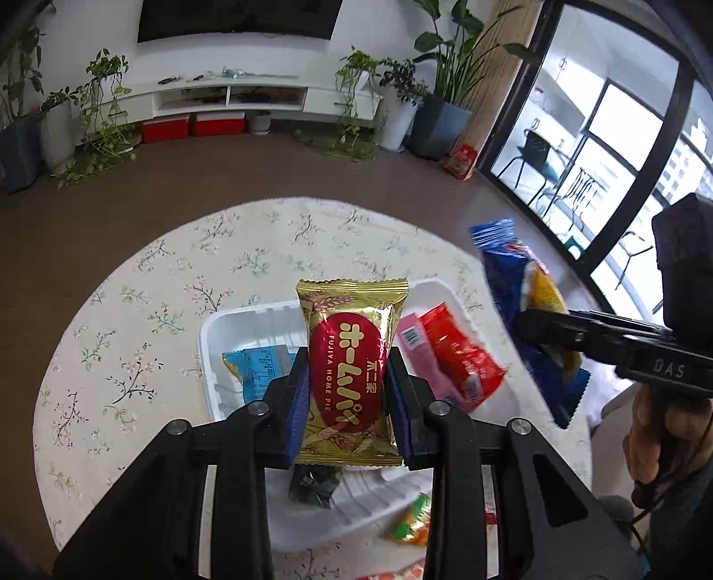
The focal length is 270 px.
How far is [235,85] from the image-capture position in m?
1.327

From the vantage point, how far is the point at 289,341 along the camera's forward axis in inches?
10.39

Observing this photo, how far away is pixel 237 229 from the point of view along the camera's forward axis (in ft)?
1.142

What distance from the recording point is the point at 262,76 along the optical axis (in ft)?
4.864

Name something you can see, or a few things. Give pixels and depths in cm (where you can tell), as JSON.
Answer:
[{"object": "floral cloth", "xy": [134, 339], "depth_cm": 21.4}, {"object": "dark packet", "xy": [314, 484], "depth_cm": 17.7}, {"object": "gold-and-red pie packet", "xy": [352, 370], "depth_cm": 10.2}, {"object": "white tray", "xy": [210, 339]}, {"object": "orange-green packet", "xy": [412, 522]}, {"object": "light-blue packet", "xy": [256, 370], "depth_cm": 21.4}]

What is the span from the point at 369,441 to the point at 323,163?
67.79 inches

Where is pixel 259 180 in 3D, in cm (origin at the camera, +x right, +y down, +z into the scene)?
(-46.8, -56.3, 132.5)

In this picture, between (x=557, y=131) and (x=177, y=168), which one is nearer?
(x=177, y=168)

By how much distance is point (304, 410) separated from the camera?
9.0 centimetres

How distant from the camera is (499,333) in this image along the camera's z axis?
0.332 meters

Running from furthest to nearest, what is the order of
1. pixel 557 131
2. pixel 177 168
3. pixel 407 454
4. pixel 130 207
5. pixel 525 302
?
pixel 557 131, pixel 177 168, pixel 130 207, pixel 525 302, pixel 407 454

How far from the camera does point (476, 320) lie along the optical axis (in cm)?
34.0

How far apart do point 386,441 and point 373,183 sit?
164.0 centimetres

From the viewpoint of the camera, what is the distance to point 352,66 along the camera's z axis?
1502 millimetres

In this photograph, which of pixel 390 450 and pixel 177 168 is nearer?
pixel 390 450

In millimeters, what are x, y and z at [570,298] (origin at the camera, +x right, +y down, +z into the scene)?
(1553, 76, 1467)

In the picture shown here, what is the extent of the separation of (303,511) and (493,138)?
298.4cm
